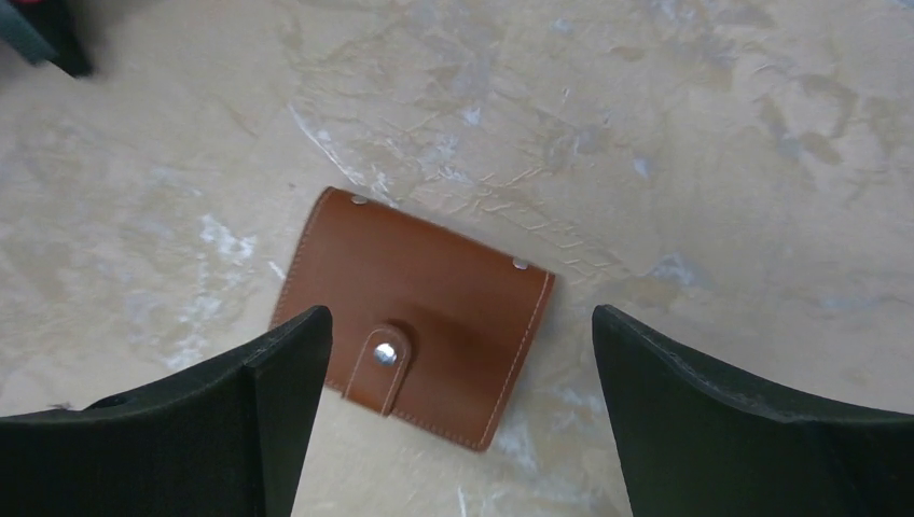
the holder located at (416,311) horizontal offset from tool tip: Left by 1.8 centimetres
the holder located at (416,311) forward distance from tips along the gripper's pointing direction: 2.0 centimetres
